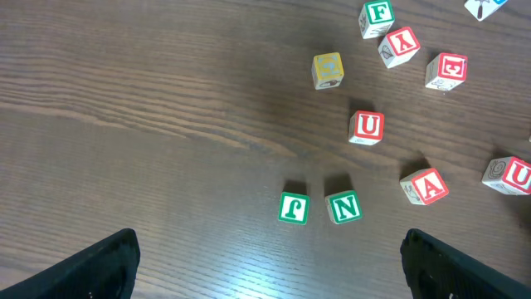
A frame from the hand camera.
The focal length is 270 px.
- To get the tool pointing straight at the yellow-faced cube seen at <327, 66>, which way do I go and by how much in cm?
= 6.9 right, then 2.1 up
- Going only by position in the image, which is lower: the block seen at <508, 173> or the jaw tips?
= the jaw tips
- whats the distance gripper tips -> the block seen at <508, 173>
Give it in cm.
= 31.1
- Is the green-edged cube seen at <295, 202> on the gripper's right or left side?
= right
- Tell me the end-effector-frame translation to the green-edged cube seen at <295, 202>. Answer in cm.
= 3.1 right, then 10.4 down, then 16.3 forward
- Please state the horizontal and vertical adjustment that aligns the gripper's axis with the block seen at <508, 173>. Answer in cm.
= 25.1 right, then 7.1 down
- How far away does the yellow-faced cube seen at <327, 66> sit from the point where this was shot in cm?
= 31.1
